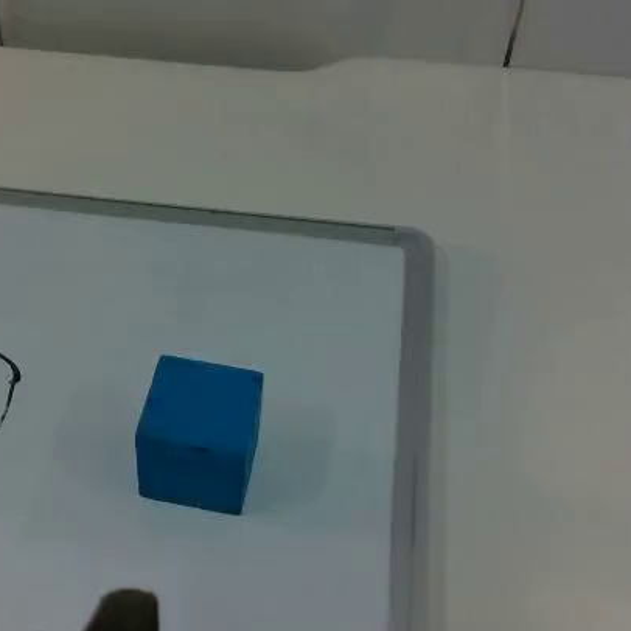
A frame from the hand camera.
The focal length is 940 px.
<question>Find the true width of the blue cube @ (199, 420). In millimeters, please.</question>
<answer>approximately 52 mm</answer>
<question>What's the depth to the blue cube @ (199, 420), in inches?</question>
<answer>approximately 16.6 in</answer>
